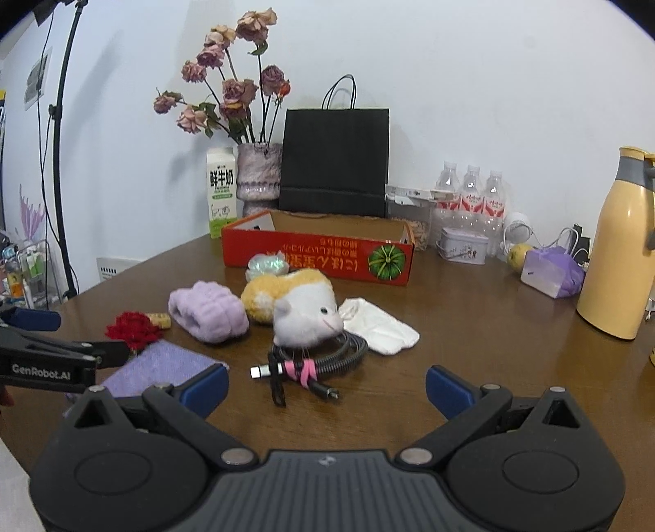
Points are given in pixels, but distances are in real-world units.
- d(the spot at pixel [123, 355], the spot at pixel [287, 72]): 83.7 centimeters.
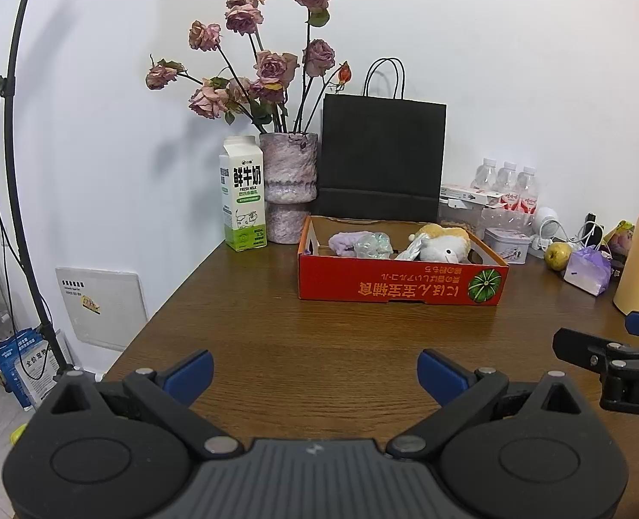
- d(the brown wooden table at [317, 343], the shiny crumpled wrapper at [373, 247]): 21.9 centimeters.
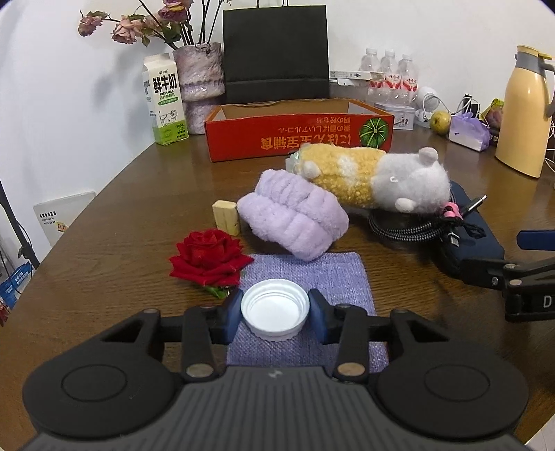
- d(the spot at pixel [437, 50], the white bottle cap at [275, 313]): 93.8 centimeters.
